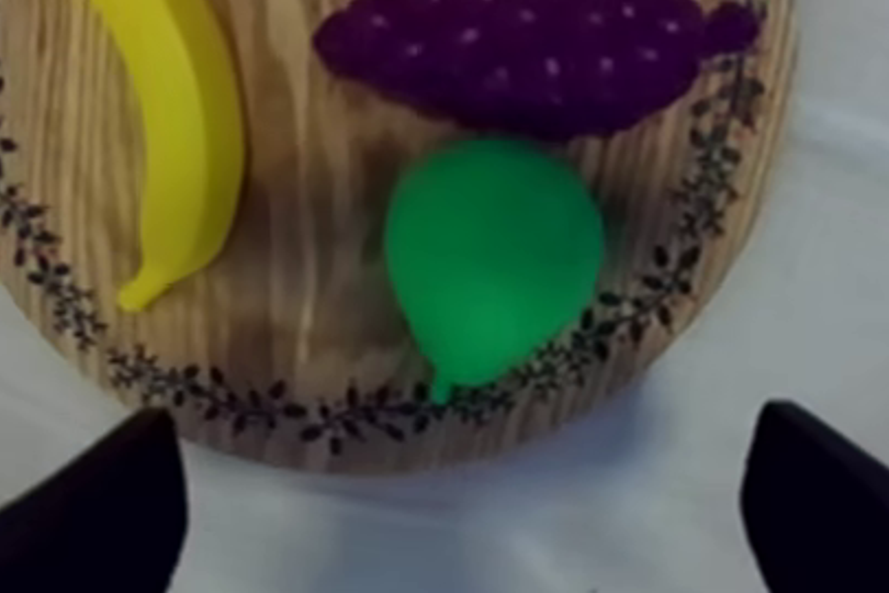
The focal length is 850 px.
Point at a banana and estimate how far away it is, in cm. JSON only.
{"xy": [167, 104], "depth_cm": 26.7}
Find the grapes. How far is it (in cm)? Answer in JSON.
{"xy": [519, 36], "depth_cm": 23.7}
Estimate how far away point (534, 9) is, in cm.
23.5
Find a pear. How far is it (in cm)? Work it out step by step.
Pixel: (488, 255)
Edge pixels: (457, 141), (533, 354)
Apparent size = √((533 - 457)² + (354 - 141)²) = 226 px
Real size ≈ 7.2 cm
Distance from the camera = focal length × real size / apparent size = 850 × 7.2 / 226 = 27.1 cm
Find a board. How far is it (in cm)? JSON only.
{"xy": [282, 194], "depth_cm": 31.4}
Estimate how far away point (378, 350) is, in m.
0.32
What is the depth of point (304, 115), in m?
0.31
